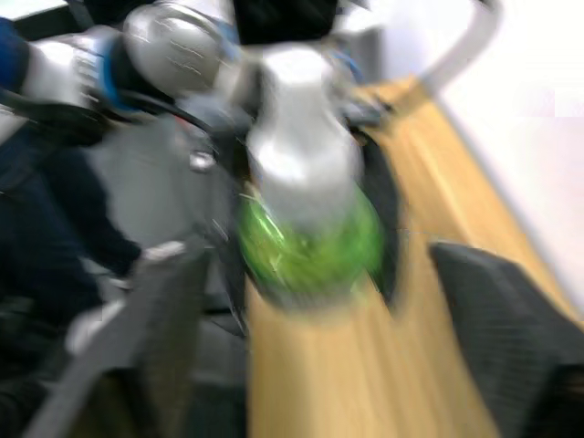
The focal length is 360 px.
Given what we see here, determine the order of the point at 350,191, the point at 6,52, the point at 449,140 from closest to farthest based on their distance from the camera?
the point at 350,191
the point at 6,52
the point at 449,140

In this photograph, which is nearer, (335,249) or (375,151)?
(335,249)

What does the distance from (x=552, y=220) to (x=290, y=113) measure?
0.365m

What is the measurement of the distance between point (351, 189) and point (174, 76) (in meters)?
0.191

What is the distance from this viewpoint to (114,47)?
25.6cm

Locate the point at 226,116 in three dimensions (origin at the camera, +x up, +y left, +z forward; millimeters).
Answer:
(43, 28, 149)

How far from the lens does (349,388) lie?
32.1 centimetres

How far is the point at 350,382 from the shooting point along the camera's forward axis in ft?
1.061

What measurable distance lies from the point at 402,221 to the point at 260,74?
0.271 feet

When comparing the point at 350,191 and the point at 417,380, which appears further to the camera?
the point at 417,380

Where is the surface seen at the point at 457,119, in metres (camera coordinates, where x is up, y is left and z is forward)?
(0.144, -0.237, 0.511)

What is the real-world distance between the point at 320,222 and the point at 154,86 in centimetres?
20.6

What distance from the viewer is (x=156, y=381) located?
68 millimetres

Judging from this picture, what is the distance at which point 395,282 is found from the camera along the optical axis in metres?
0.114

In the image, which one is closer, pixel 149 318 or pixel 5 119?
pixel 149 318

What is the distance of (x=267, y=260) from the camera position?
4.29 inches

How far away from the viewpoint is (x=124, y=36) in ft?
0.810

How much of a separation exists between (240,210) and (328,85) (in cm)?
5.8

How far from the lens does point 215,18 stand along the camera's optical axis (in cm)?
22.1

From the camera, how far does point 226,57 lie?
230mm

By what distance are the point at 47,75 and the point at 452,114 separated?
1.630 feet

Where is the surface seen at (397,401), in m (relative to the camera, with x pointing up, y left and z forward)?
(-0.158, -0.090, 0.306)

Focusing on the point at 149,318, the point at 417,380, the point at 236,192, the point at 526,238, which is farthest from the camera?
the point at 526,238
